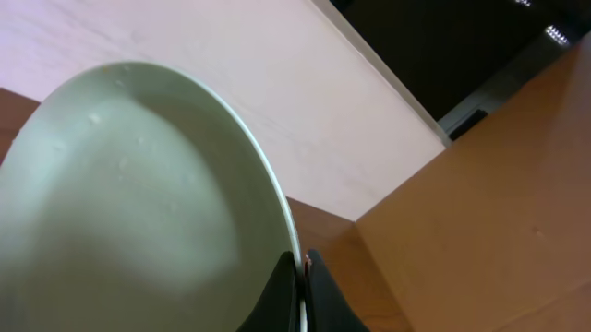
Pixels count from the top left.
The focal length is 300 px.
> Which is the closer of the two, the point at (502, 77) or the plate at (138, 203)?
The plate at (138, 203).
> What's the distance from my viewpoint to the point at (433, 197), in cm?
Around 75.1cm.
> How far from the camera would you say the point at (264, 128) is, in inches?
Around 23.1in.
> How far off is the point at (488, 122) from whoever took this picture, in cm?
Around 69.6cm.
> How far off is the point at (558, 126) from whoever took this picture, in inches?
Around 22.9in.
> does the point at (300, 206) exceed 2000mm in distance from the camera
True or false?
False.
